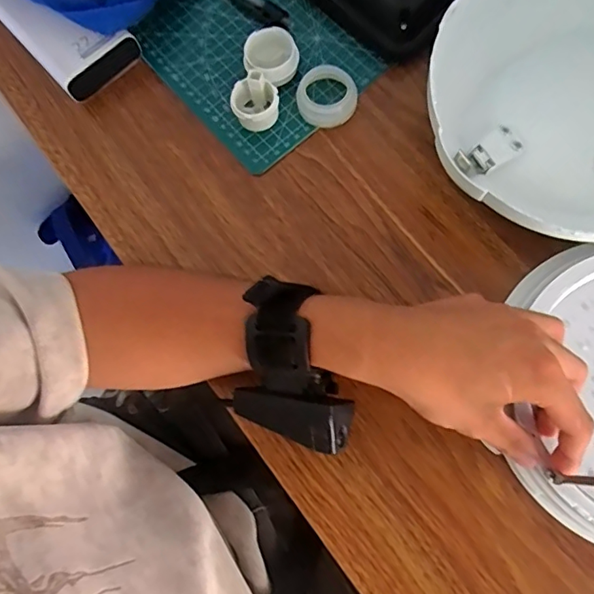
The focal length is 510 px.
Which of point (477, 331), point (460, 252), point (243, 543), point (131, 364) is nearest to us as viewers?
point (477, 331)

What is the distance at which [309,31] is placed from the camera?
399mm

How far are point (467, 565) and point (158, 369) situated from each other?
22.4cm

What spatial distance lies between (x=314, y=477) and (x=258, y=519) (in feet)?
0.49

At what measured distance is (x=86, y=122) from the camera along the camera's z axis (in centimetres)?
39.9

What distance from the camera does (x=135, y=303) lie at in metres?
0.30

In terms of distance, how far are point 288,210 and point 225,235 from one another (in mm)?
49

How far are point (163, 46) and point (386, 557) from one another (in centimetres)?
40.0

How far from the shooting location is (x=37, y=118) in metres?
0.41

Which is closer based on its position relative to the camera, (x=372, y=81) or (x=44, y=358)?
(x=44, y=358)

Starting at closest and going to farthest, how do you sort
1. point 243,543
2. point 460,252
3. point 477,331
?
point 477,331, point 460,252, point 243,543

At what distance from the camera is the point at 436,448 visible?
32.5 cm

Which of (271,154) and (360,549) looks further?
(271,154)

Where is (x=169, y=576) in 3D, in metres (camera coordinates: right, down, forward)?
(-0.076, 0.167, 0.308)

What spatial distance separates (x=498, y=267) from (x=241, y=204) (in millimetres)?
188

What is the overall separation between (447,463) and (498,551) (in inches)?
2.32

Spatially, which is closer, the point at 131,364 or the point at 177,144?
the point at 131,364

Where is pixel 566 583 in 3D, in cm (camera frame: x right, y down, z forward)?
(16.3, 17.4, 30.7)

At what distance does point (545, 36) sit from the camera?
1.151 ft

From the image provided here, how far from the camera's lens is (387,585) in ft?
1.02

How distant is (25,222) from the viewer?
2.474 ft

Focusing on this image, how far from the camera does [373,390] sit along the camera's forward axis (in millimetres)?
337

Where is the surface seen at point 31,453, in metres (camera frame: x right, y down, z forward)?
(-0.140, 0.082, 0.272)
